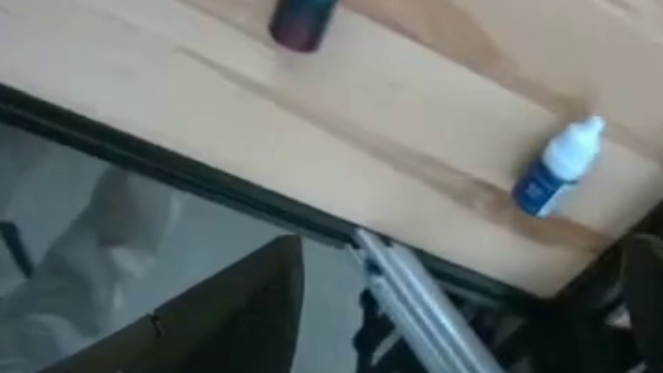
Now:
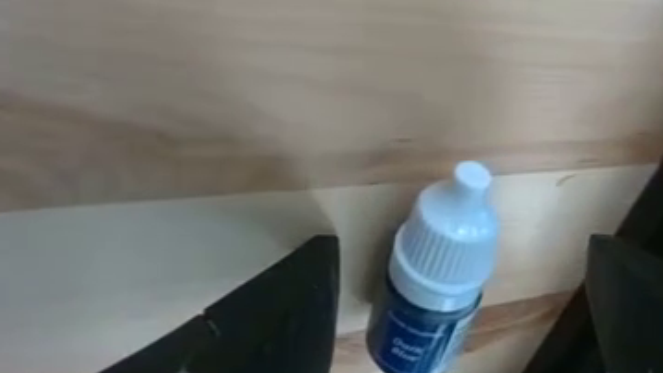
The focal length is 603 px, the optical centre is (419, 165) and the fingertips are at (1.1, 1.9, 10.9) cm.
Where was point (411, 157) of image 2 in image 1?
[574, 107]
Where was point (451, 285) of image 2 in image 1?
[572, 164]
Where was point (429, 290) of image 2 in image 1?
[559, 163]
